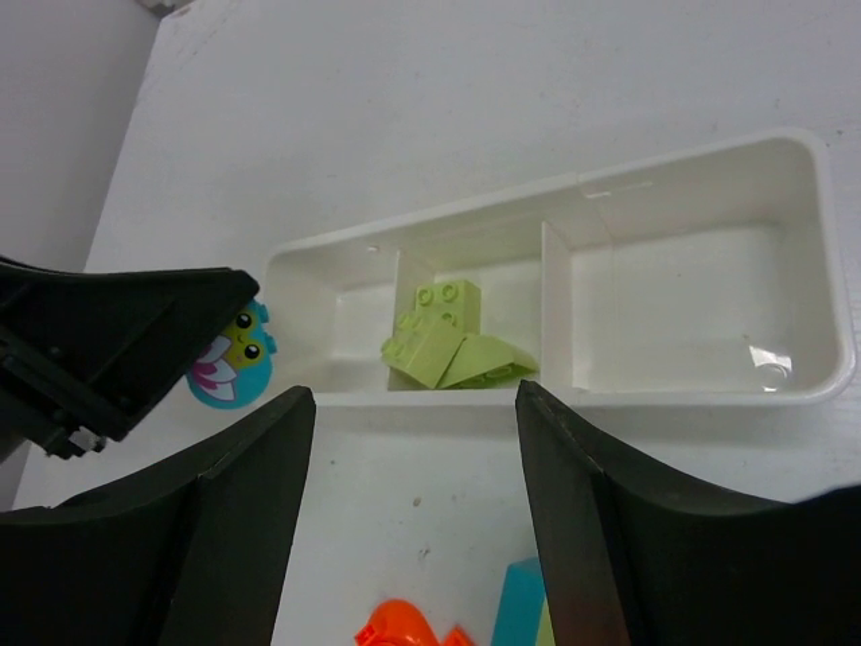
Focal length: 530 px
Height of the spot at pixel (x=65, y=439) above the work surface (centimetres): 17
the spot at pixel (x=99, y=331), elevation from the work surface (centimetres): 17
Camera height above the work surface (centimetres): 26
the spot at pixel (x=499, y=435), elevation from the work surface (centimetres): 0
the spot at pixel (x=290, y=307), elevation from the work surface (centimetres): 4
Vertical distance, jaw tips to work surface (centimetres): 14
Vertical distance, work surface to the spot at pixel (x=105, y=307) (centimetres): 17
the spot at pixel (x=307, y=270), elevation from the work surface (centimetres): 4
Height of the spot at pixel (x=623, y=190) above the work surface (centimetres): 5
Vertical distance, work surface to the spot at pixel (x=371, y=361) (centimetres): 0
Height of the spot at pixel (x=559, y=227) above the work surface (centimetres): 3
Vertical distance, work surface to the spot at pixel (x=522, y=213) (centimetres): 5
